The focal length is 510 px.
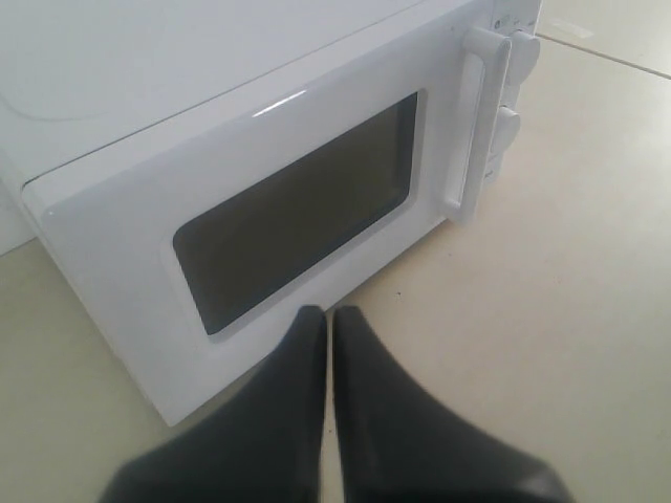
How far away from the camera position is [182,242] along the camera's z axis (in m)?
0.308

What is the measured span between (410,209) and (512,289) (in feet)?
0.448

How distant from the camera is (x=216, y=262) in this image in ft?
1.116

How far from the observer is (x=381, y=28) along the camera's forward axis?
33.9 centimetres

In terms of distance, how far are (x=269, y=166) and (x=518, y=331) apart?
29.5 centimetres

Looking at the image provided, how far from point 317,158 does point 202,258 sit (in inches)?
3.89

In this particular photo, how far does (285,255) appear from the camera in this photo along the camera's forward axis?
0.391 meters

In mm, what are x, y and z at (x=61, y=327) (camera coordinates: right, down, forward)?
(-269, 98, 516)

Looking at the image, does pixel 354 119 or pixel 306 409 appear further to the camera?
pixel 354 119

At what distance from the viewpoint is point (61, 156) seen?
27.3cm

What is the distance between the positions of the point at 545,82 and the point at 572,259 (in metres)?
0.355

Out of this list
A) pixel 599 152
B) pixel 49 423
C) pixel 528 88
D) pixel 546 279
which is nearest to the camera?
pixel 49 423

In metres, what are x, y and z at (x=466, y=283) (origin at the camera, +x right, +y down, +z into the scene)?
(0.133, 0.056, 0.519)

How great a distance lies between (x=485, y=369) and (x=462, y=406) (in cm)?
4.2

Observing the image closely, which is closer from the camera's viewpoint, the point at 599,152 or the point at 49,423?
the point at 49,423

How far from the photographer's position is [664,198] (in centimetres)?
58.5

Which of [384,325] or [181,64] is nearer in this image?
[181,64]

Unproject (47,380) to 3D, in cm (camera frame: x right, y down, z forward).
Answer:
(-26.0, 13.9, 47.5)

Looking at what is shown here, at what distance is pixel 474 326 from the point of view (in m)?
0.483

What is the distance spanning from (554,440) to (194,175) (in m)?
0.338

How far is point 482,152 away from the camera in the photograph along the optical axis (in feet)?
1.423

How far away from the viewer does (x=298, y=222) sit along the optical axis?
1.236ft

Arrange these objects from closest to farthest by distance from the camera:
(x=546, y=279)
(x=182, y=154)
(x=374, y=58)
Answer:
(x=182, y=154) < (x=374, y=58) < (x=546, y=279)
